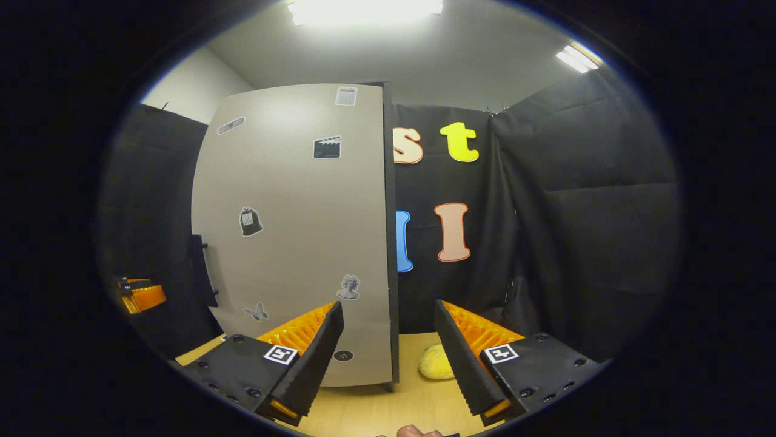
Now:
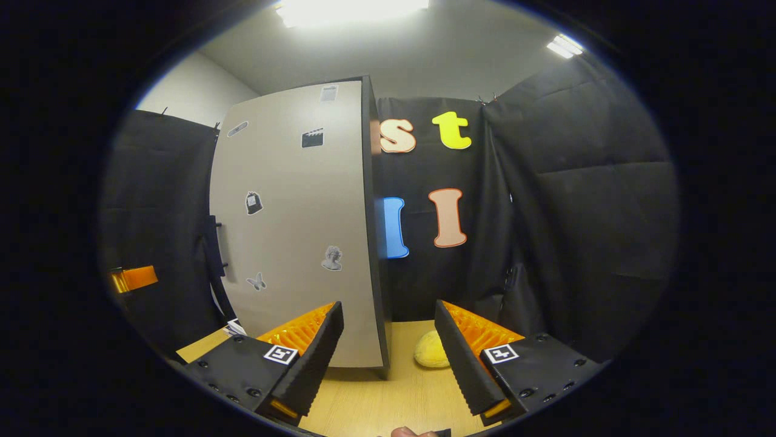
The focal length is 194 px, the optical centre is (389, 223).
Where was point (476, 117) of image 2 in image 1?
[483, 129]
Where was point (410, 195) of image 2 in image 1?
[415, 208]
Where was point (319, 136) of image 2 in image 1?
[335, 145]
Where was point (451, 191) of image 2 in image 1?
[457, 205]
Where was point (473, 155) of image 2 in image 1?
[480, 169]
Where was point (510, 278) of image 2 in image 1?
[511, 291]
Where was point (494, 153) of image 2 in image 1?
[501, 167]
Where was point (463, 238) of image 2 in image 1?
[467, 252]
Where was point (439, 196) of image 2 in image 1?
[444, 210]
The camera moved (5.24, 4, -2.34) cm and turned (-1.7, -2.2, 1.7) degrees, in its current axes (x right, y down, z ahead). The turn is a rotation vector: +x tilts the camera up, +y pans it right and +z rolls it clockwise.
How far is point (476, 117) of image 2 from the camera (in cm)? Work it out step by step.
In image 1: (483, 129)
Lens distortion: too large to triangulate
Depth by eye ≈ 86.1 cm
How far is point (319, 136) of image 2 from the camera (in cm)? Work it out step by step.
In image 1: (335, 145)
Lens distortion: too large to triangulate
Depth by eye ≈ 33.1 cm
